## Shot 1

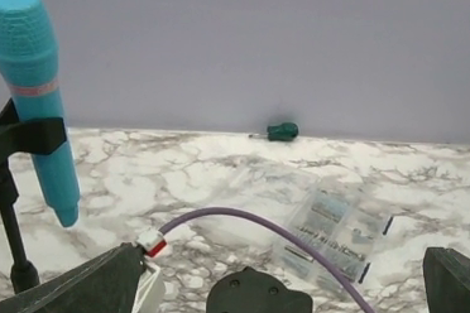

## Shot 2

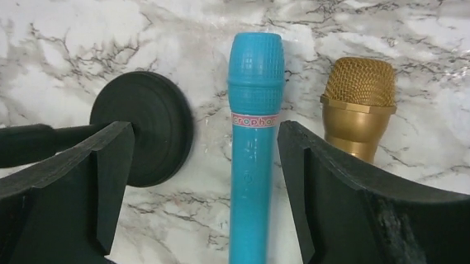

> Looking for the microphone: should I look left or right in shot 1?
left
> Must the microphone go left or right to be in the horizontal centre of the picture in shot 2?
left
